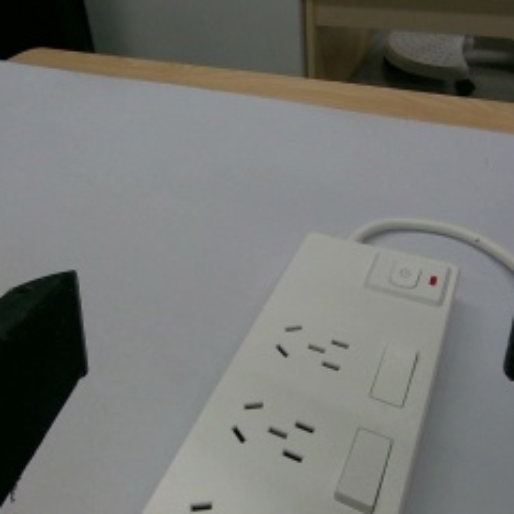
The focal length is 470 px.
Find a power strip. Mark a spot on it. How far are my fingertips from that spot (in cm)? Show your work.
Where the fingertips would meet: at (288, 283), depth ≈ 11.2 cm
Power strip: at (322, 395), depth ≈ 19.6 cm
Forward = object depth - fingertip depth = 19.6 - 11.2 = 8.4 cm
Right of the fingertips ≈ 2.1 cm
Down from the fingertips ≈ 5.2 cm
Distance = √(forward² + right² + down²) = √(8.4² + 2.1² + 5.2²) = 10.1 cm
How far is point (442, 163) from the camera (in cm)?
34.8
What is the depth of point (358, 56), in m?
1.809
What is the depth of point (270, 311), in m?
0.232
